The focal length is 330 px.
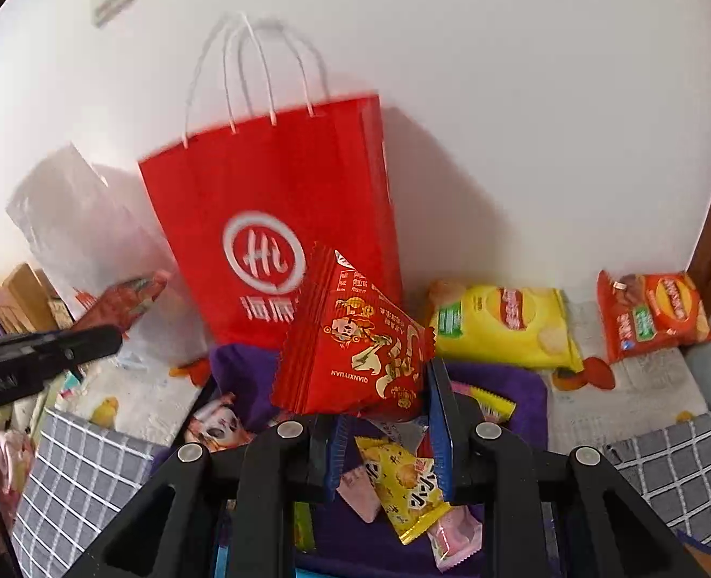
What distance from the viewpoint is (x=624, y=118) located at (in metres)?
0.235

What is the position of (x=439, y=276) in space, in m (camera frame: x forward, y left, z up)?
(0.408, -0.105, 0.015)

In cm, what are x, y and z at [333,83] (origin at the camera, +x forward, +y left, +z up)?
(28.6, 2.7, 20.4)

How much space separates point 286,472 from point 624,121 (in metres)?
0.417

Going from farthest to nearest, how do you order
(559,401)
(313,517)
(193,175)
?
1. (559,401)
2. (193,175)
3. (313,517)

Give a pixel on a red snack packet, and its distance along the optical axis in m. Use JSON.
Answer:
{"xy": [356, 342], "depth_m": 0.092}

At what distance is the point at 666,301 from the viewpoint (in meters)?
0.285

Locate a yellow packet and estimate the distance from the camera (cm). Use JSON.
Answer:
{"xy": [407, 487], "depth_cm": 19.6}

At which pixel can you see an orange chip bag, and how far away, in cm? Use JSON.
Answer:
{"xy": [652, 314], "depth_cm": 28.6}

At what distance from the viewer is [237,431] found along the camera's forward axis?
0.266m

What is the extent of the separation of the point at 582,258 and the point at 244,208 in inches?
15.57

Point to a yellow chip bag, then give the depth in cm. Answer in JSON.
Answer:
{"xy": [502, 326], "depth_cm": 32.9}

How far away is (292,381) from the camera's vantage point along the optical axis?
83mm

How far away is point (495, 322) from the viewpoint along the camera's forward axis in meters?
0.334

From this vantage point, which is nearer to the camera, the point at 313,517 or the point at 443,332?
the point at 313,517

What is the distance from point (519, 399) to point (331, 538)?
20.9cm

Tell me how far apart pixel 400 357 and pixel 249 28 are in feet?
1.143

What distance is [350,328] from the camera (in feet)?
0.306

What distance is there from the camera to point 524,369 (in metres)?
0.293

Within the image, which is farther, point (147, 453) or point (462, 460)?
point (147, 453)

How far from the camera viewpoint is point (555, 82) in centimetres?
23.8
